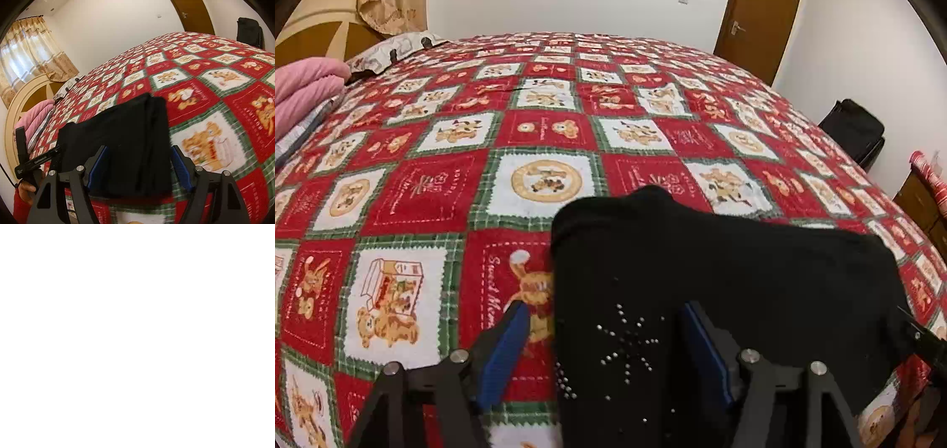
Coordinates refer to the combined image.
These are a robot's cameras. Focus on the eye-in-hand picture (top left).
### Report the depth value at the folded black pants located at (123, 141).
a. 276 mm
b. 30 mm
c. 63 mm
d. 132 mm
d.

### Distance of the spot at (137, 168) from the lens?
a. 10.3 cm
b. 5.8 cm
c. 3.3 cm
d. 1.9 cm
a.

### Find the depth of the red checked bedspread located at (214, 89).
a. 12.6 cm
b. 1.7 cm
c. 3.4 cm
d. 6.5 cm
a.

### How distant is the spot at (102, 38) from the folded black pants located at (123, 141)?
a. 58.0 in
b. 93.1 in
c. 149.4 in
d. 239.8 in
b.

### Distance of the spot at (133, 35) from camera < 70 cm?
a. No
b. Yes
a.

